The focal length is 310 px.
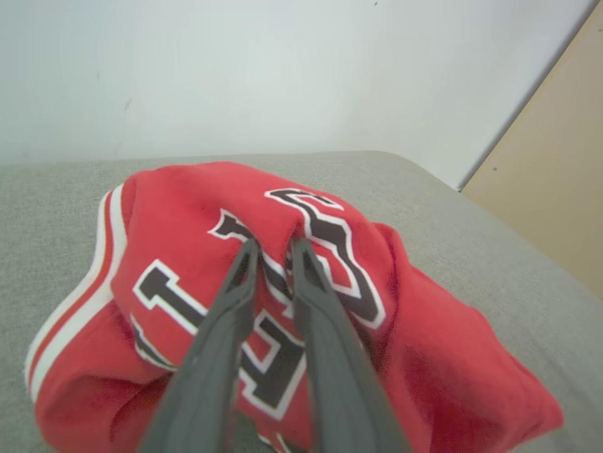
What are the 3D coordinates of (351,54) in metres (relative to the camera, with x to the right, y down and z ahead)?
(0.090, -0.313, 0.567)

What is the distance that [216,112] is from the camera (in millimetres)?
473

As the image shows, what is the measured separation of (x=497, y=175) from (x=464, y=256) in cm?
91.2

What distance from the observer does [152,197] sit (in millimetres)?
129

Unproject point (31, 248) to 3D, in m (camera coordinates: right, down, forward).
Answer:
(-0.162, 0.013, 0.160)

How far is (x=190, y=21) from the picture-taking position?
1.241 ft

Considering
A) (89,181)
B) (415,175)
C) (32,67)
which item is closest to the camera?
(89,181)

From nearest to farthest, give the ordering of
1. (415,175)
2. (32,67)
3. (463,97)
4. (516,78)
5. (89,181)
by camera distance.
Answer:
1. (89,181)
2. (32,67)
3. (415,175)
4. (463,97)
5. (516,78)

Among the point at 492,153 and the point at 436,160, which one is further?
the point at 492,153

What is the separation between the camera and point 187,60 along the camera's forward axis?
1.324 feet

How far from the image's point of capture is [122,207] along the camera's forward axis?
0.462 feet

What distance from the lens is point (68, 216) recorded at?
0.19 m

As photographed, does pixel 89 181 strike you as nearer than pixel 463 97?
Yes

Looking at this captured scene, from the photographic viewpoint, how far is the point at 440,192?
513 millimetres

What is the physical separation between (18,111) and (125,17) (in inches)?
6.63

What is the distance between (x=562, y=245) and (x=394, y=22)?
801mm

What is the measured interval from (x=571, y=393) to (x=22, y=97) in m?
0.62

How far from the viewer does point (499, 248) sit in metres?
0.42

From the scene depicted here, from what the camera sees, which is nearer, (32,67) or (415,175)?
(32,67)

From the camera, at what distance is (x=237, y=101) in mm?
486

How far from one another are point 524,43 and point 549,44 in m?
0.17

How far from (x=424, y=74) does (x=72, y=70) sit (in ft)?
2.27

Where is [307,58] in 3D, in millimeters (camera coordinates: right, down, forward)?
(9, -282, 517)
